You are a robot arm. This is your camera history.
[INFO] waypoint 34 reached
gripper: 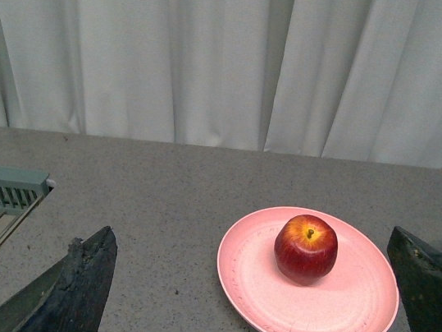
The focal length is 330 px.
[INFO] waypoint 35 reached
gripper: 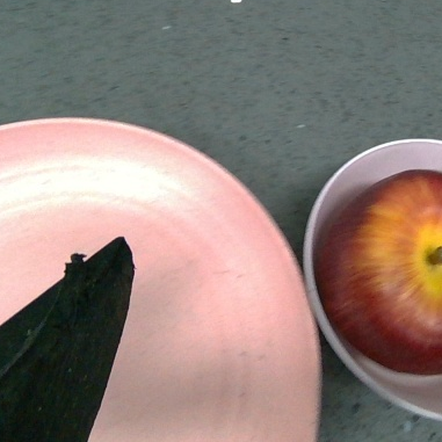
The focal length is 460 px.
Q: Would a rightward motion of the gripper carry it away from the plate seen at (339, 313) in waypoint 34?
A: no
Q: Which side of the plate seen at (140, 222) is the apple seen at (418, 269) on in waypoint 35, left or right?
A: right
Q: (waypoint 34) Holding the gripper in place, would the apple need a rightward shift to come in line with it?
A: no
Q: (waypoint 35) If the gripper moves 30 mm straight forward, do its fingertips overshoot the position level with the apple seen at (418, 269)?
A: no
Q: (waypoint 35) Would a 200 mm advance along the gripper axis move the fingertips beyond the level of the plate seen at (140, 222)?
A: yes
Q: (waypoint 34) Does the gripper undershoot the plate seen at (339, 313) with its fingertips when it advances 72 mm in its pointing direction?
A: yes
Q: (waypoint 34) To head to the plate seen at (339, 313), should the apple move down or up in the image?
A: down
